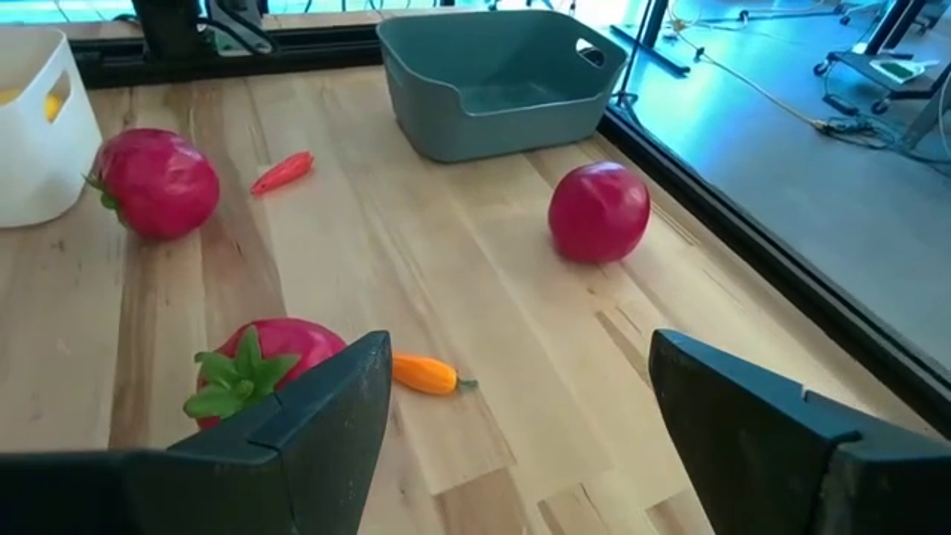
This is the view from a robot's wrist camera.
1. how far do the fingers have to go forward to get to the red pepper
Approx. 28.3 centimeters.
2. Is the red pepper leftward or rightward of the gripper?
Left.
